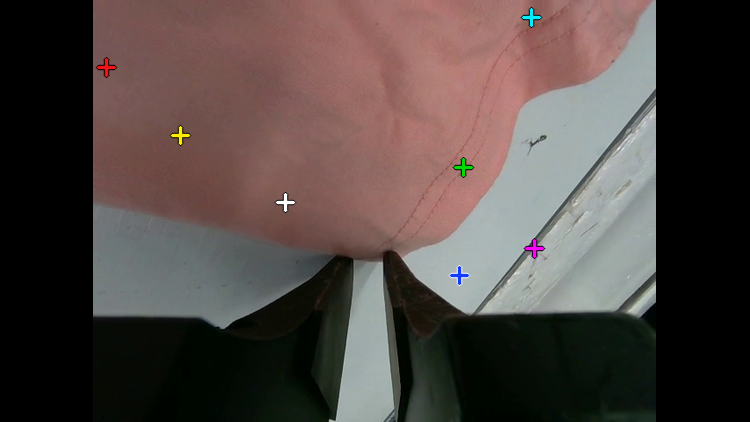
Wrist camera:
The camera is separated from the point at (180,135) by 86 mm.
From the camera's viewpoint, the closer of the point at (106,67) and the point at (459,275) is the point at (106,67).
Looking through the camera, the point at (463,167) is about 130 mm away.
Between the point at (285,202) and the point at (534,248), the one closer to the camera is the point at (285,202).
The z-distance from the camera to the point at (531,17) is 102 mm.
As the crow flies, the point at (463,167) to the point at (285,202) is 66 mm.
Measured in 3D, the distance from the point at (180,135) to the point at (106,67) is 19 mm.
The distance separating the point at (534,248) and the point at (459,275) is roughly 68 mm.
